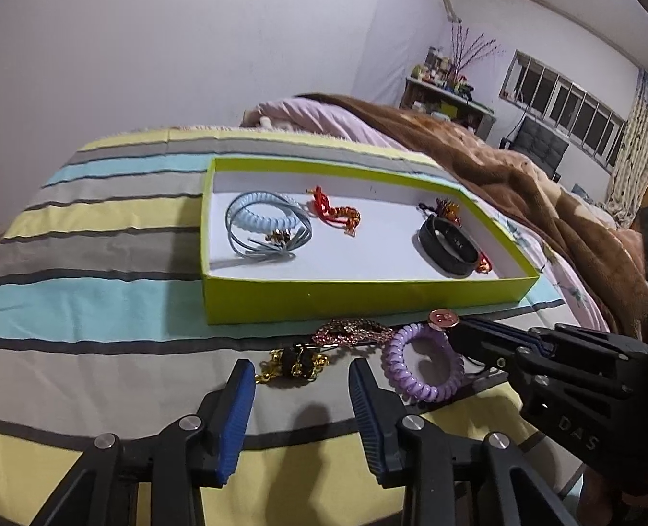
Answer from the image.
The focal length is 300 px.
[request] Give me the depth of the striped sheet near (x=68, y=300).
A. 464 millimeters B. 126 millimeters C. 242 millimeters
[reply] B. 126 millimeters
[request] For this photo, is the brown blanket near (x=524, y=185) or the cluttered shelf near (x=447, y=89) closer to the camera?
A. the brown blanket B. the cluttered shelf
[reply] A. the brown blanket
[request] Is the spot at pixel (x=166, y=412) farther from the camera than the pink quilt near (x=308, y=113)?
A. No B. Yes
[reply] A. No
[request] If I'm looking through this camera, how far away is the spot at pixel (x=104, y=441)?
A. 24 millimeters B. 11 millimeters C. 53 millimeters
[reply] C. 53 millimeters
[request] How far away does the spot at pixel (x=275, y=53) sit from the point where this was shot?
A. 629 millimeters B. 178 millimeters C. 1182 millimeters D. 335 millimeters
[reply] C. 1182 millimeters
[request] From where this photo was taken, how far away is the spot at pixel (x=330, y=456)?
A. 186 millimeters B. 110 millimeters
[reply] B. 110 millimeters
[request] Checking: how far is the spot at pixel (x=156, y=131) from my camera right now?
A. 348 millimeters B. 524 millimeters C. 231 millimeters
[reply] A. 348 millimeters
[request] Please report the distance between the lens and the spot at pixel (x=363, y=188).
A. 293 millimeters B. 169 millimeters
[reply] A. 293 millimeters
